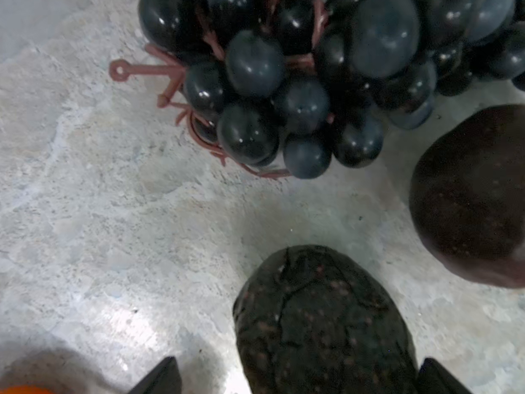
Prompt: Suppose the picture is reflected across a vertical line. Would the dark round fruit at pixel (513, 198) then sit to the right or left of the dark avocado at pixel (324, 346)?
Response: Left

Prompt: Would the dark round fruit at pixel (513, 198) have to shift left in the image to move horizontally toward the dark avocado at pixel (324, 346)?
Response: Yes

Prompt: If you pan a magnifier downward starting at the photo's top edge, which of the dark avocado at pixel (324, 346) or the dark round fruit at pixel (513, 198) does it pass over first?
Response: The dark round fruit

